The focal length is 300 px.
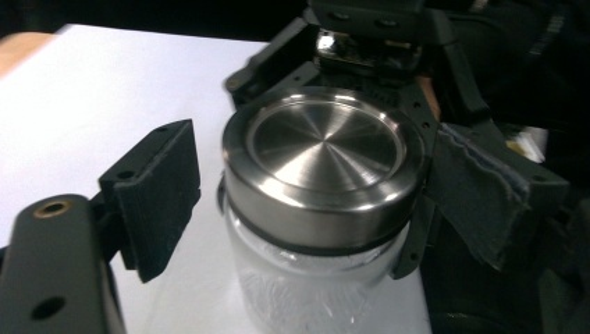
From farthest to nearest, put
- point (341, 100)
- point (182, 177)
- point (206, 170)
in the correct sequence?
point (206, 170) → point (341, 100) → point (182, 177)

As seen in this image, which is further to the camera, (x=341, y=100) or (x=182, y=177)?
(x=341, y=100)

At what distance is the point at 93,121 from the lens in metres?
0.341

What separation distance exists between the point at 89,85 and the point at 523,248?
0.468m

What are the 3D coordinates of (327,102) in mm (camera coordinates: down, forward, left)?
(-27, 129, -15)

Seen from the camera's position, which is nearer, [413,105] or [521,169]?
[521,169]

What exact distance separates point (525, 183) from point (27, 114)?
0.459m

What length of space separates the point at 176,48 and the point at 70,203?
46.8cm

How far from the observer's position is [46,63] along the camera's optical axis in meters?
0.424

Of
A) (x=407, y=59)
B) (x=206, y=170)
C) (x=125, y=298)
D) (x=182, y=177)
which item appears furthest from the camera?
(x=206, y=170)

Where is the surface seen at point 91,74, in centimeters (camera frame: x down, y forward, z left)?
(-12.6, 40.8, 27.7)

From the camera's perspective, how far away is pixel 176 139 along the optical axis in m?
0.088

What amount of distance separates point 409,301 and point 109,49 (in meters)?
0.522

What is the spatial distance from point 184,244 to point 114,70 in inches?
12.11

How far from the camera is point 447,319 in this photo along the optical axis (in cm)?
22.2

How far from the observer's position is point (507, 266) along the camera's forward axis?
73 mm

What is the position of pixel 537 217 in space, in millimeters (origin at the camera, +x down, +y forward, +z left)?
(11, 66, -54)

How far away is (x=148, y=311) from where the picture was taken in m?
0.210

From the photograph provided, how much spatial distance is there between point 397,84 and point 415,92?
0.011 meters

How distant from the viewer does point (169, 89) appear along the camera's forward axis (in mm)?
391

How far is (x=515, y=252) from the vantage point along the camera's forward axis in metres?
0.071

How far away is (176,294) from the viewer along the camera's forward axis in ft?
0.719

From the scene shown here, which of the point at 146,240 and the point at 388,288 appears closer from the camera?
the point at 146,240
